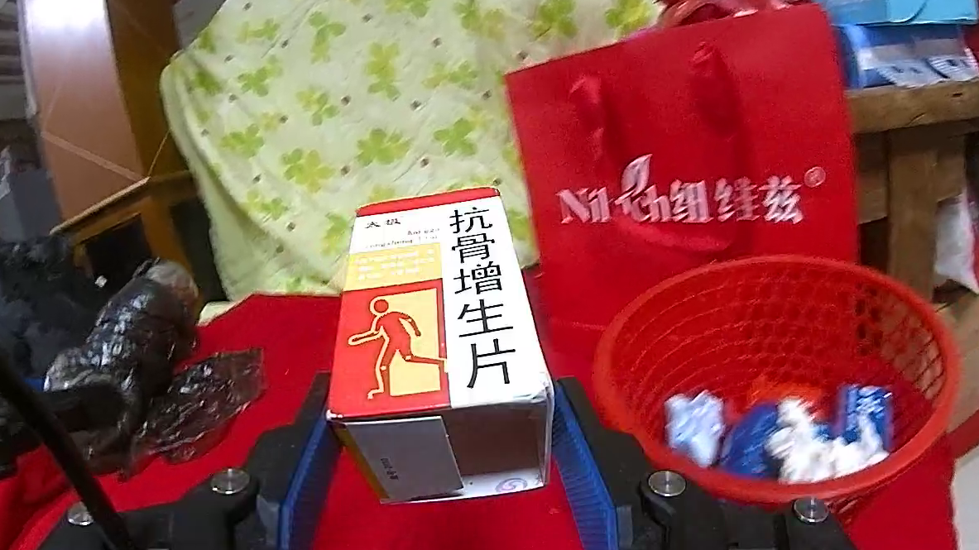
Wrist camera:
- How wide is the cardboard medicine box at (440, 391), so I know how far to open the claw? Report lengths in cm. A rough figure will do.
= 5
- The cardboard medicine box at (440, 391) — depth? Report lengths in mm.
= 100
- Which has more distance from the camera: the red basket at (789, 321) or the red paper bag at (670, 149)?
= red paper bag
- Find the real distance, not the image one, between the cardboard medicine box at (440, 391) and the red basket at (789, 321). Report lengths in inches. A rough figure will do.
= 14
